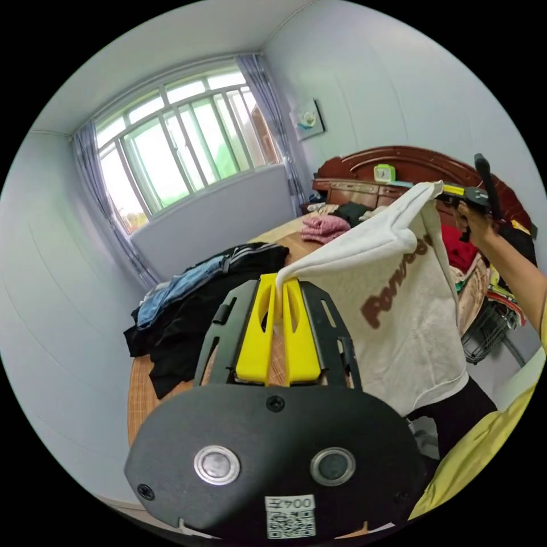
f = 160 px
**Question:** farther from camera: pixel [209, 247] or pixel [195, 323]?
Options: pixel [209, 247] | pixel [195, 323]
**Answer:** pixel [209, 247]

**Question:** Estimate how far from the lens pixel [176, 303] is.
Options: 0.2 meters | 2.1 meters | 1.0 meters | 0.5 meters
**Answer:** 1.0 meters

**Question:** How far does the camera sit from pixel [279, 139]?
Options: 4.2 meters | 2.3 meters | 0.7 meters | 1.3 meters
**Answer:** 2.3 meters

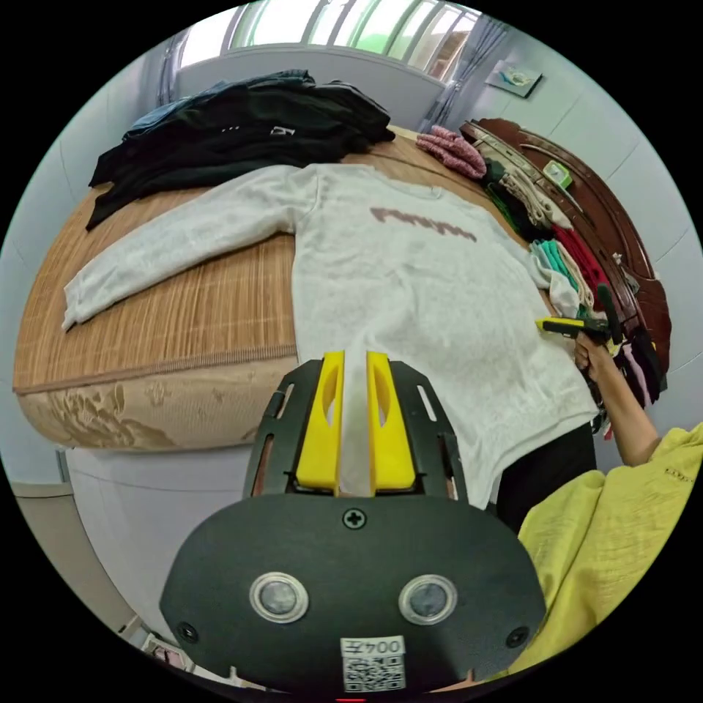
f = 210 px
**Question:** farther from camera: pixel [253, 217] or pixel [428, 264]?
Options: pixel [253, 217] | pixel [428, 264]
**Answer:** pixel [428, 264]

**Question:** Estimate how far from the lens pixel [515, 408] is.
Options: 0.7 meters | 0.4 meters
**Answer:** 0.4 meters

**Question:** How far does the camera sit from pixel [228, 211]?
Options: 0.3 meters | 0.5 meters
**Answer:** 0.3 meters

